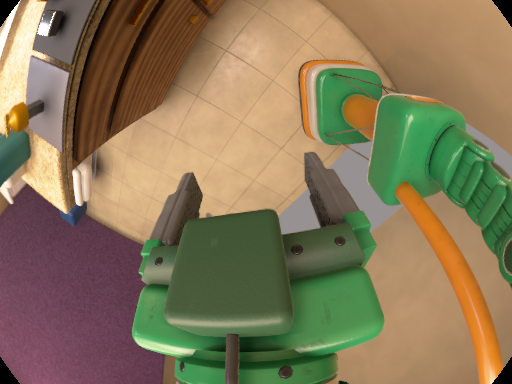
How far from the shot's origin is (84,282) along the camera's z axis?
109.6 cm

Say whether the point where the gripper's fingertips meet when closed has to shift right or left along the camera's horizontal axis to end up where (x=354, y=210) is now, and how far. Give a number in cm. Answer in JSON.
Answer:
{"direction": "right", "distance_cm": 5.8}

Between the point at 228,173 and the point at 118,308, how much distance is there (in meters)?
1.743

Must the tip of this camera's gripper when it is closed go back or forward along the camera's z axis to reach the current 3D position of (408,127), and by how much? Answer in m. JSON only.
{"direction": "forward", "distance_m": 0.115}

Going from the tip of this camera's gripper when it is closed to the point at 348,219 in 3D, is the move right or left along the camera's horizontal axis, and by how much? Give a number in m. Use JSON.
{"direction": "right", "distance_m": 0.051}

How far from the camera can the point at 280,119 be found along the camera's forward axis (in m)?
1.102

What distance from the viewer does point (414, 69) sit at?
0.545 metres

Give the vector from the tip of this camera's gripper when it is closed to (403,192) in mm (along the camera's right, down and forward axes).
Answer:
(361, 16, 185)

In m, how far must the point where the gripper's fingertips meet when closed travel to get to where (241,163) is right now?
1.158

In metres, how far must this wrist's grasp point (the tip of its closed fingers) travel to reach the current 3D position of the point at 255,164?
1.162

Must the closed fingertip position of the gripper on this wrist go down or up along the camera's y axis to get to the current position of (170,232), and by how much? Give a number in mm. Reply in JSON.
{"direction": "down", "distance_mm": 39}

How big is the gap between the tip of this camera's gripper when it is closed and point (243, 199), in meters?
1.355

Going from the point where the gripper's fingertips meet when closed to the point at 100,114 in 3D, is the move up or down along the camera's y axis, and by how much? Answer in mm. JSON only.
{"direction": "up", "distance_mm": 222}

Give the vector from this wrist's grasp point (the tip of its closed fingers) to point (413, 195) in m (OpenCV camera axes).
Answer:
(0.371, 0.023, 0.158)

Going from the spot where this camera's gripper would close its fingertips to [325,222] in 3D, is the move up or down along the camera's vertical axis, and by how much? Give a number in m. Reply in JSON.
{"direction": "down", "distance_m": 0.034}

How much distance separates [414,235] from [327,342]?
2196mm

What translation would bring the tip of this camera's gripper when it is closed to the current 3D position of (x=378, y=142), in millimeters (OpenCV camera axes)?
(321, -113, 230)

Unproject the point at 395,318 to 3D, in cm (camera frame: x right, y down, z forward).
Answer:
(139.0, 126.1, 113.4)

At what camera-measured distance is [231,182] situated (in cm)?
139.6

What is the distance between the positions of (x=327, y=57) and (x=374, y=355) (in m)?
2.611
